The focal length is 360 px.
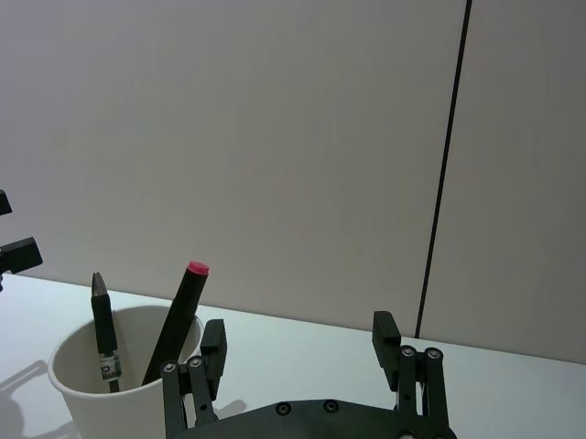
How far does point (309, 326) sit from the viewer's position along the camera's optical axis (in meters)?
0.429

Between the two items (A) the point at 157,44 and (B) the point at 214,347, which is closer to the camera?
(B) the point at 214,347

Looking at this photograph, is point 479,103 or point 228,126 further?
point 228,126

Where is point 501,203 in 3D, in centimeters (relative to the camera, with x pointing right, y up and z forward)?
(19.6, 1.5, 33.3)

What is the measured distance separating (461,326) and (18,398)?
0.442 m

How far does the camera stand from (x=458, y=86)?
31.0 centimetres

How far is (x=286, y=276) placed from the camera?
1.386ft

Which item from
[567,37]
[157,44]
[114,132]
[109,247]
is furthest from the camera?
[109,247]

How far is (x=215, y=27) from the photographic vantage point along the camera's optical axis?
1.136 feet

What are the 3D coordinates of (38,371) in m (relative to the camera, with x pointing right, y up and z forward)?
(-0.254, -0.154, 0.361)

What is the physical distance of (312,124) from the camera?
0.354 m

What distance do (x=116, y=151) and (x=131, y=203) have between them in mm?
65

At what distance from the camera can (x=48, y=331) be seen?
418 millimetres

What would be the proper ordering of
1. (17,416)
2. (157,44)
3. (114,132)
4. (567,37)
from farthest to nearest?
(114,132)
(157,44)
(17,416)
(567,37)

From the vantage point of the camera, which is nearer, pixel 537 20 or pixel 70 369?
pixel 70 369

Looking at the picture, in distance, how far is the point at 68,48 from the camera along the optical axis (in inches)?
15.52

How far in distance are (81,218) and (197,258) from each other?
172 mm

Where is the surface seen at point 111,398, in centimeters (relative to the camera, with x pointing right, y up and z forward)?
(-10.0, -10.0, 20.0)

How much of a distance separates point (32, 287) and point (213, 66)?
40.7cm

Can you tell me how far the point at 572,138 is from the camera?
30.0 centimetres

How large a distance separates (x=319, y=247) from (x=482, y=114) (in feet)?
0.662

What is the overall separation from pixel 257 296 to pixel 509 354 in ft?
0.939

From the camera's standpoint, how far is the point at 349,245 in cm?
38.8
